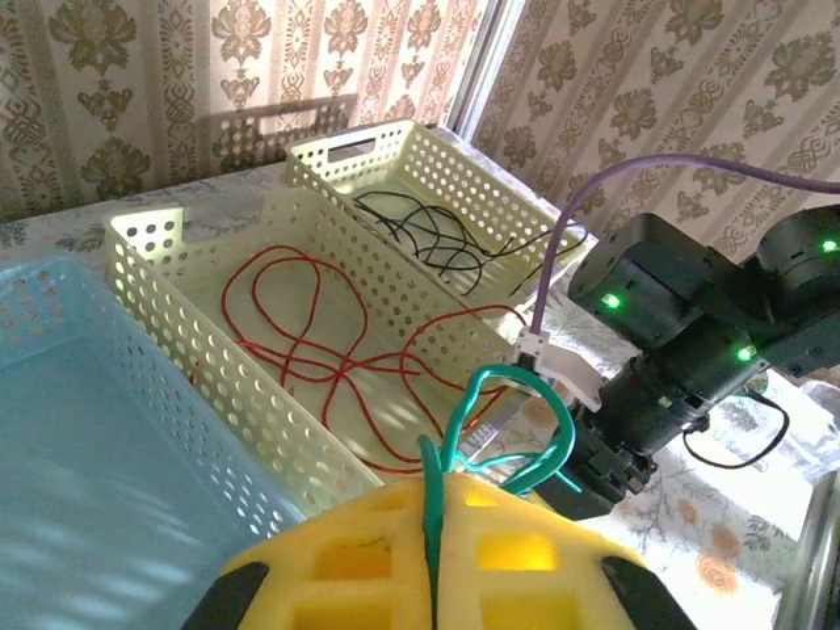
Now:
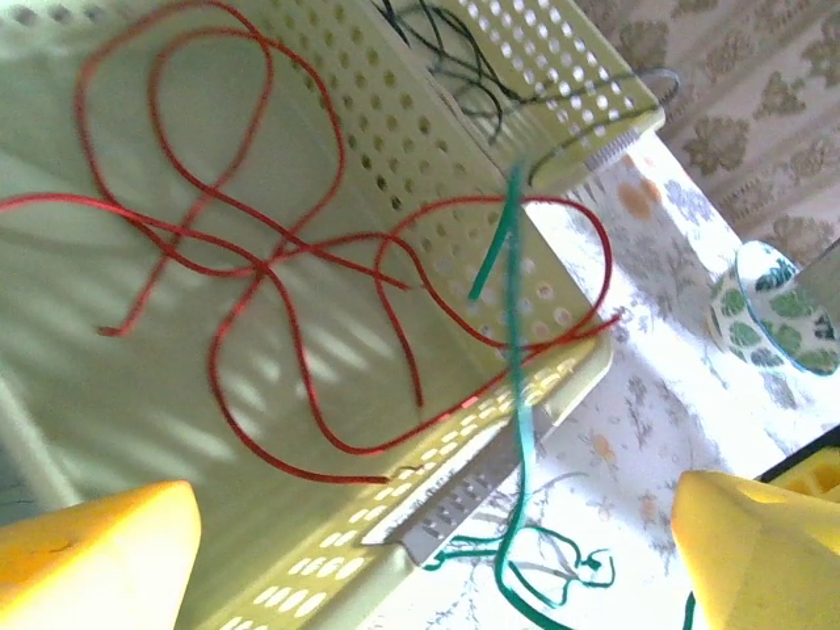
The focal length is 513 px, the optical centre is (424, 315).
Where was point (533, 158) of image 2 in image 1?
[509, 288]
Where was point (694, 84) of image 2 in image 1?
[629, 208]
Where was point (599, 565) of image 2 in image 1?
hidden
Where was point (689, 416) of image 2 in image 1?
hidden
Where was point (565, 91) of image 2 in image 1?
[523, 242]
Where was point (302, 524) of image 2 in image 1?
hidden
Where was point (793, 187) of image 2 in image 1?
hidden
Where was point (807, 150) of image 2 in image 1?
[722, 237]
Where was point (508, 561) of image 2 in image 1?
hidden
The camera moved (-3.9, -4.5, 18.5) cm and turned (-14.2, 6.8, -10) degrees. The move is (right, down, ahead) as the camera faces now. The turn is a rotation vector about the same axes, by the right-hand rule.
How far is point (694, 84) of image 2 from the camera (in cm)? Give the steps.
Match in image 1: (629, 208)
Lens distortion: small
Without the rotation = (629, 208) rotated by (14.2, -6.8, 10) degrees = (601, 108)
Disparity in x = 601 - 694 = -93 px
Pixels from centre = 601 - 424 = 177 px
Depth = (focal length * move right - pixels from centre * move ahead) / disparity = (513 * (-3.9) - 177 * 18.5) / (-93) = (-2000.7 - 3274.5) / (-93) = -5275.2 / (-93) = 56.7 cm
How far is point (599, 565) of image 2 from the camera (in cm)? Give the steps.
Match in image 1: hidden, so can't triangulate
Depth: about 28.2 cm
